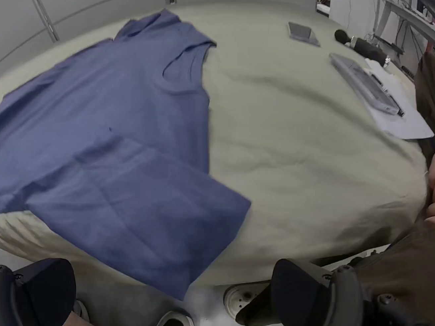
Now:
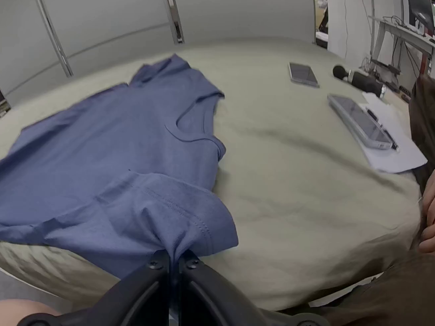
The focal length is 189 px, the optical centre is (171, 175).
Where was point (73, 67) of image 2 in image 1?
[60, 33]
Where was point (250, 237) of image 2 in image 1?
[247, 189]
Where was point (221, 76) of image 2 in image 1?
[214, 28]
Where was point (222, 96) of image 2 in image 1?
[214, 45]
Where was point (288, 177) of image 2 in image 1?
[289, 125]
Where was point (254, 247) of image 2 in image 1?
[252, 201]
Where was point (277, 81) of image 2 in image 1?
[274, 36]
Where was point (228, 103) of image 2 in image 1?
[220, 51]
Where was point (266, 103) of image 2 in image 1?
[262, 54]
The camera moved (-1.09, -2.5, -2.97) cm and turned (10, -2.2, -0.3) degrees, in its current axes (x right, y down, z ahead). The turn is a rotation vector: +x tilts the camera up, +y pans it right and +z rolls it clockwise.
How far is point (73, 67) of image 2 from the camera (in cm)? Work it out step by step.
Match in image 1: (60, 33)
Lens distortion: too large to triangulate
Depth by eye: about 137.4 cm
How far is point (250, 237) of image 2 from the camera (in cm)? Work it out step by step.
Match in image 1: (247, 189)
Lens distortion: too large to triangulate
Depth by eye: about 17.3 cm
